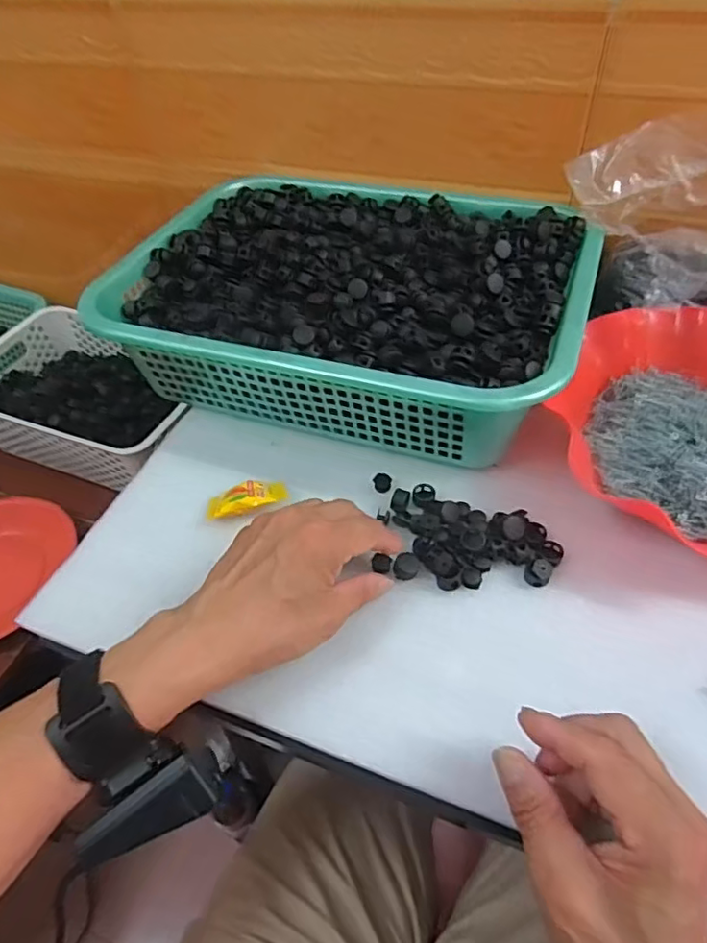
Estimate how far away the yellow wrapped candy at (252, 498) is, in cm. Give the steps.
Opposite edges: (205, 514), (284, 484)
True span ~ 6.3 cm
Span in pixels = sqrt((284 - 205)**2 + (514 - 484)**2) = 85 px
Focal length ~ 600 px
Depth = focal length * true span / span in pixels = 600 * 6.3 / 85 = 44.5 cm
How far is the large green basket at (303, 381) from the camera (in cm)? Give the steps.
Opposite edges: (92, 281), (568, 382)
True span ~ 43.1 cm
Span in pixels = sqrt((568 - 92)**2 + (382 - 281)**2) = 487 px
Depth = focal length * true span / span in pixels = 600 * 43.1 / 487 = 53.1 cm
